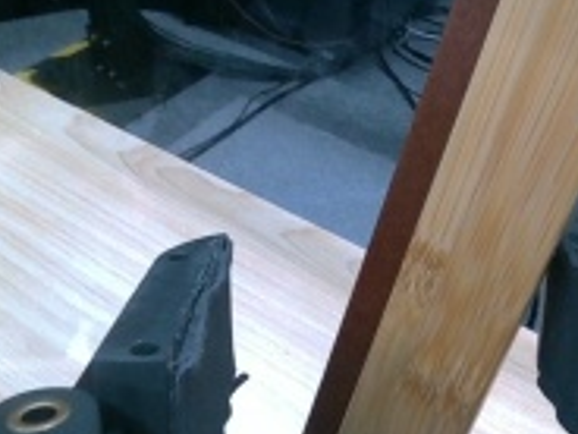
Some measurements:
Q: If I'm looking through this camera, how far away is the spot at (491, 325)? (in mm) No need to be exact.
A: The spot at (491, 325) sits about 92 mm away.
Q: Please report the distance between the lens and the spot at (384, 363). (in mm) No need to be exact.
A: Its depth is about 99 mm.
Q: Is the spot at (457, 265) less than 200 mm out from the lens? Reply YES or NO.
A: YES.
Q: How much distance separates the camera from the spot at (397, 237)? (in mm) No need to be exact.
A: I'd say 95 mm.
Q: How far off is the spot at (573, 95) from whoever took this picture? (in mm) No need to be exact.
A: The camera is 81 mm from the spot at (573, 95).
